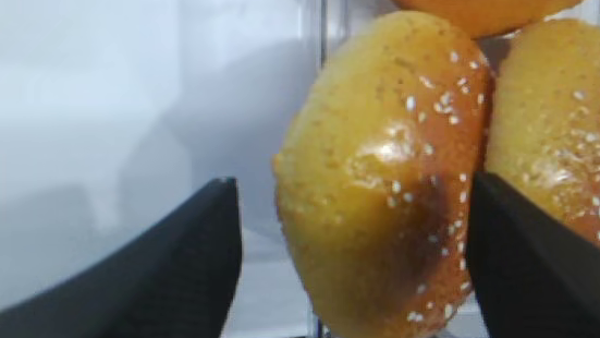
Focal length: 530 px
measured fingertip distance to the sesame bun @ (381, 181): 0.014 metres
